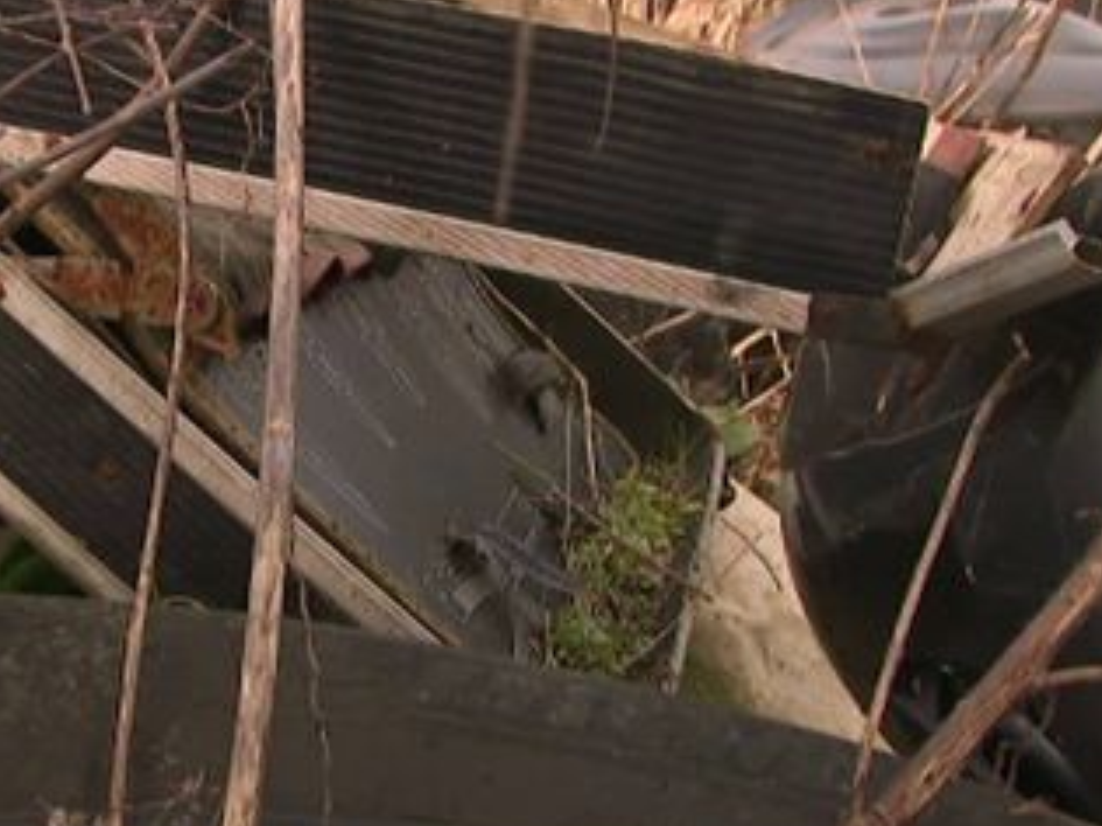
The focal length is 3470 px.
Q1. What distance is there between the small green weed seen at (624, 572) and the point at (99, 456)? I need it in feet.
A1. 1 foot

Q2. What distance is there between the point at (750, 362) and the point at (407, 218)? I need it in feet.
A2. 2 feet

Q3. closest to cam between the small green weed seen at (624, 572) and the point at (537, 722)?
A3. The point at (537, 722)

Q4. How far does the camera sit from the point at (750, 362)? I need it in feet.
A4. 6 feet

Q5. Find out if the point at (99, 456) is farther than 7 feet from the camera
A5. No

